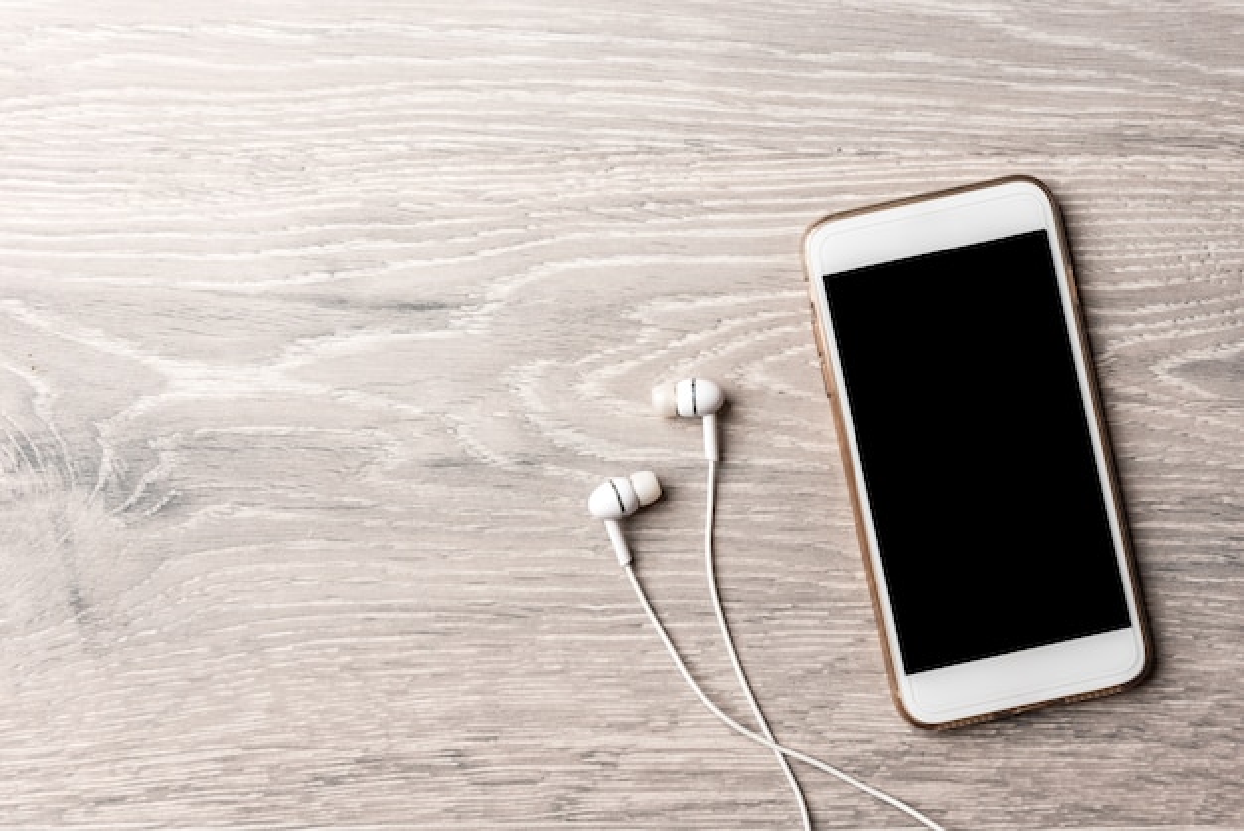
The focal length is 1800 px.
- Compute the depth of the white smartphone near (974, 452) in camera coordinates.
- 47.9 centimetres
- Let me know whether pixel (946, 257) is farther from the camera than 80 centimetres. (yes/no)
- no
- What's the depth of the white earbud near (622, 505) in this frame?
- 47.7 centimetres
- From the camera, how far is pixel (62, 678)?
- 49.3 centimetres
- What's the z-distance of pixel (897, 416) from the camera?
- 48.0 centimetres
